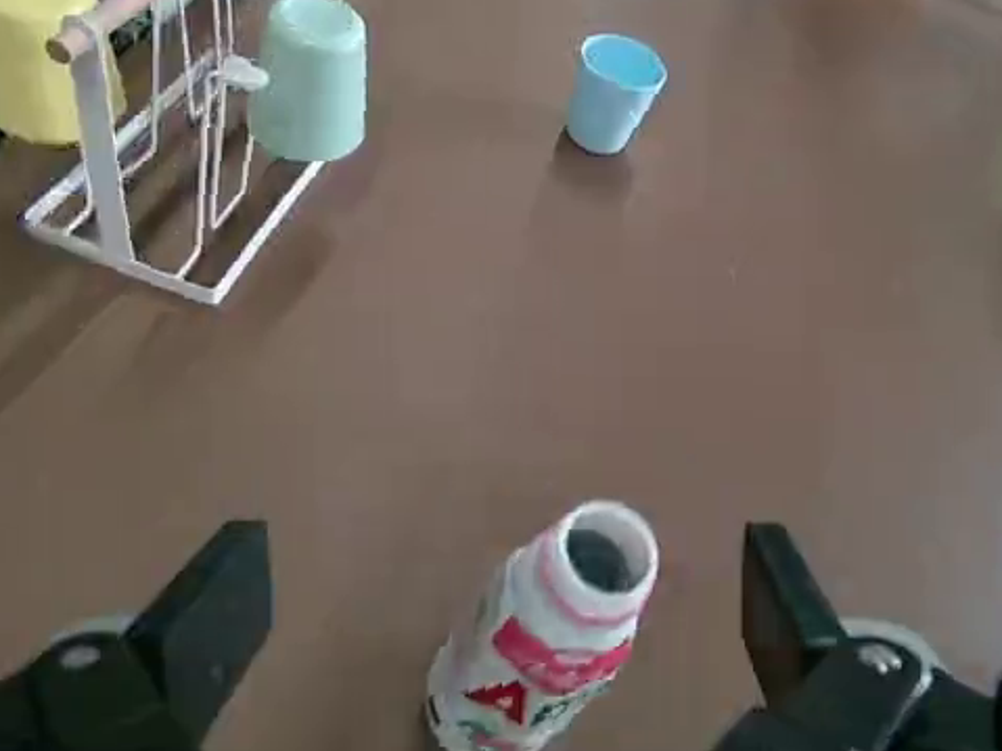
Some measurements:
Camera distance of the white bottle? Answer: 28.0 cm
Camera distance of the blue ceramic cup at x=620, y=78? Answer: 73.9 cm
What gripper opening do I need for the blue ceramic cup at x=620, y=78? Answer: 6.6 cm
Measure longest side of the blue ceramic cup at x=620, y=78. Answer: 10.5 cm
